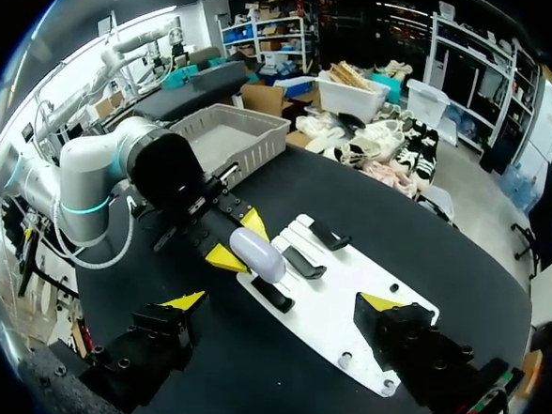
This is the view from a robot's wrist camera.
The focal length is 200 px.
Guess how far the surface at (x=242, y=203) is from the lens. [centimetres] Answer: 18.9 cm, roughly.
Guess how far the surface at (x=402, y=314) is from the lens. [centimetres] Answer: 6.6 cm, roughly.
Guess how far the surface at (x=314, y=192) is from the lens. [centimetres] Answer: 38.9 cm, roughly.
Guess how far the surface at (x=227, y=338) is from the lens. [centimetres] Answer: 23.2 cm, roughly.
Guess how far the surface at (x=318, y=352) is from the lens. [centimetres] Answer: 20.3 cm, roughly.
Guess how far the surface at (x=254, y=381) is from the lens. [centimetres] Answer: 18.9 cm, roughly.
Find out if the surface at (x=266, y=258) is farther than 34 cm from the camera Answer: no
